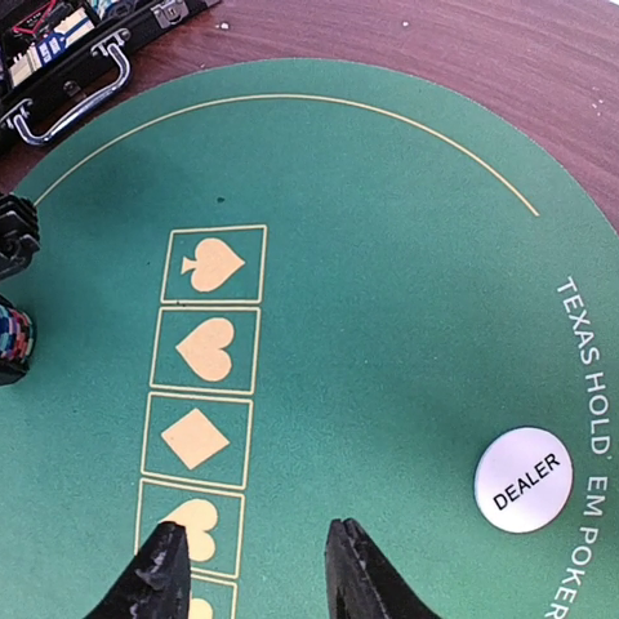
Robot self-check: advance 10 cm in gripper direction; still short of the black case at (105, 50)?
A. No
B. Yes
B

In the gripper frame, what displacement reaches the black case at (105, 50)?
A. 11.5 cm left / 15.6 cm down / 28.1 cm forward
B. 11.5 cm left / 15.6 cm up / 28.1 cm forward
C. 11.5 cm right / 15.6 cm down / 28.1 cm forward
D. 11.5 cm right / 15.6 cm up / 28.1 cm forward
B

